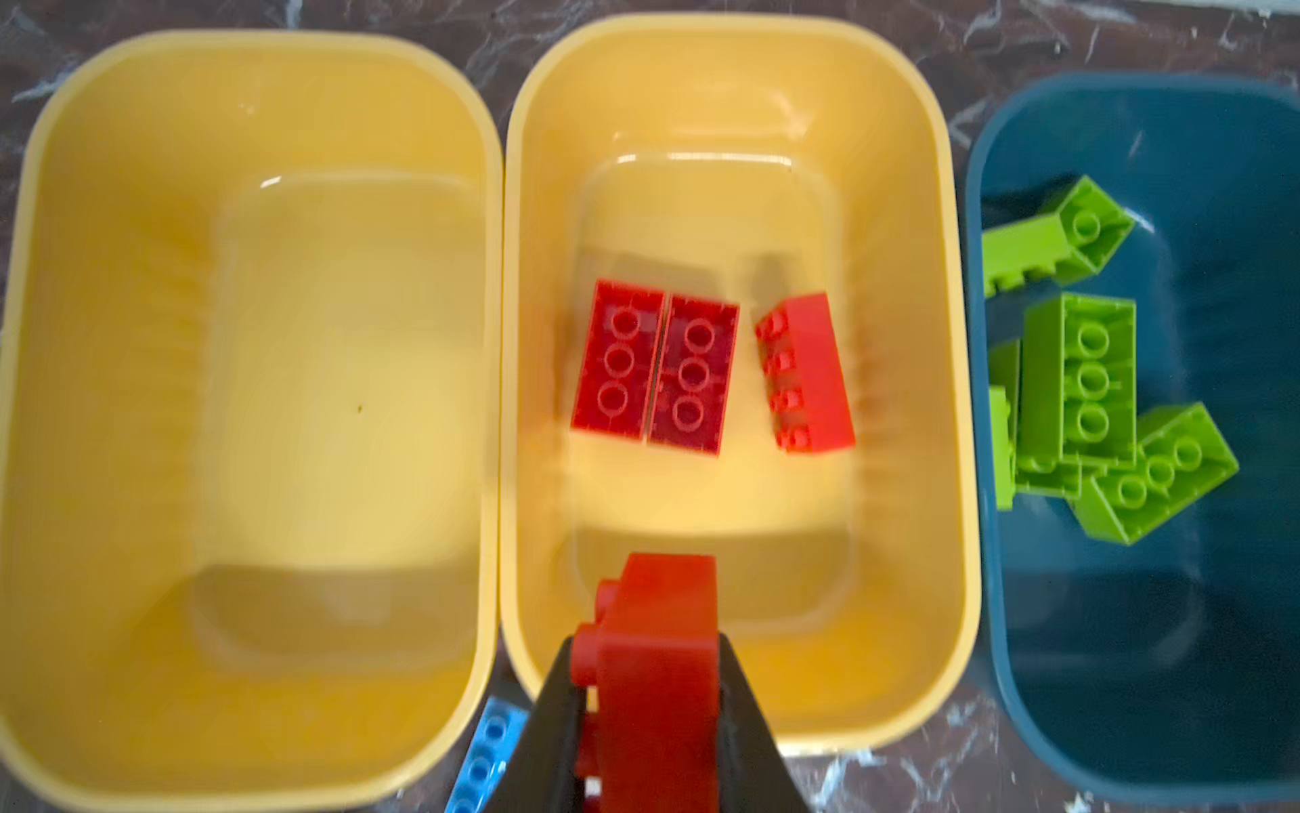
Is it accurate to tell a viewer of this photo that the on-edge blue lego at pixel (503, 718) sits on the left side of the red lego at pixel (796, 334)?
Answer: yes
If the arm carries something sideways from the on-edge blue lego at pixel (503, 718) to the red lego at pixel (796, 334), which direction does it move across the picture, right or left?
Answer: right
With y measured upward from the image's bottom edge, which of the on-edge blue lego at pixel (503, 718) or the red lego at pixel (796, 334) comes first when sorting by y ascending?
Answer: the on-edge blue lego
